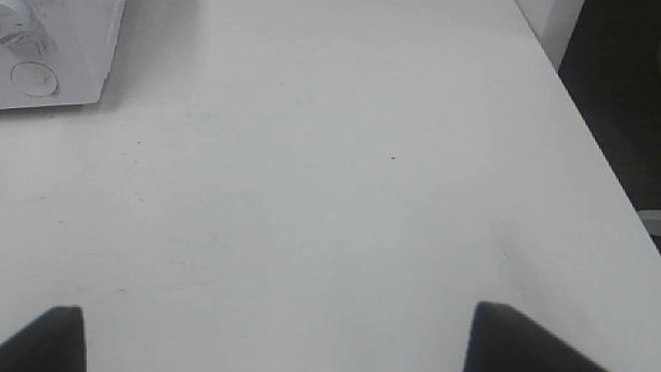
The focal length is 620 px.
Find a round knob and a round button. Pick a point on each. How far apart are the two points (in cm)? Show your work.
Round knob: pixel (4, 15), depth ≈ 44.2 cm
Round button: pixel (34, 80), depth ≈ 50.6 cm
Difference in the image plane ≈ 3.5 cm
Depth difference = 50.6 − 44.2 = 6.4 cm
Straight-line distance = √(difference in the image plane² + depth difference²) = √(3.5² + 6.4²) = 7.3 cm
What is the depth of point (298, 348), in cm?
38.9
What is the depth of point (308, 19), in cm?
62.8
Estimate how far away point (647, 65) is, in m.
1.707
